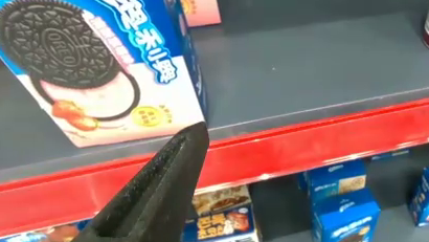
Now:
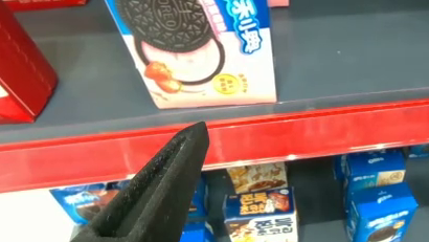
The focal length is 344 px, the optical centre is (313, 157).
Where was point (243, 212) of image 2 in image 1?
[201, 236]
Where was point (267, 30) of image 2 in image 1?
[180, 58]
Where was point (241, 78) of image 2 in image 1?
[162, 108]
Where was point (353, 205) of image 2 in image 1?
[316, 216]
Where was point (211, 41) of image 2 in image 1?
[120, 74]
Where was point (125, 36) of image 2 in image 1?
[19, 76]
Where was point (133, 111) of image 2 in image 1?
[52, 153]
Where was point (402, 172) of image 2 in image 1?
[363, 177]
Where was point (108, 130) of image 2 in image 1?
[19, 177]
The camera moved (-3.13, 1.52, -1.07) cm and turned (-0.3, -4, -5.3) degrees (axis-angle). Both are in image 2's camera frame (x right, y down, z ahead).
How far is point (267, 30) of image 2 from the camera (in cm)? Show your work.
Same point in image 1: (180, 58)
Lens distortion: small
Corrected for the turn = (180, 58) rotated by (0.3, 4, 5.3) degrees = (216, 48)
Shift in x = 216 - 267 = -51 px
Pixels from centre = 216 - 313 = -97 px
Depth = (focal length * move right - pixels from centre * move ahead) / shift = (344 * (-3.13) - (-97) * (-1.07)) / (-51) = (-1076.72 - 103.79) / (-51) = -1180.51 / (-51) = 23.1 cm
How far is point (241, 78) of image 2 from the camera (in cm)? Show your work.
Same point in image 1: (162, 108)
Lens distortion: small
Corrected for the turn = (162, 108) rotated by (0.3, 4, 5.3) degrees = (195, 95)
Shift in x = 195 - 241 = -46 px
Pixels from centre = 195 - 313 = -118 px
Depth = (focal length * move right - pixels from centre * move ahead) / shift = (344 * (-3.13) - (-118) * (-1.07)) / (-46) = (-1076.72 - 126.26) / (-46) = -1202.98 / (-46) = 26.2 cm
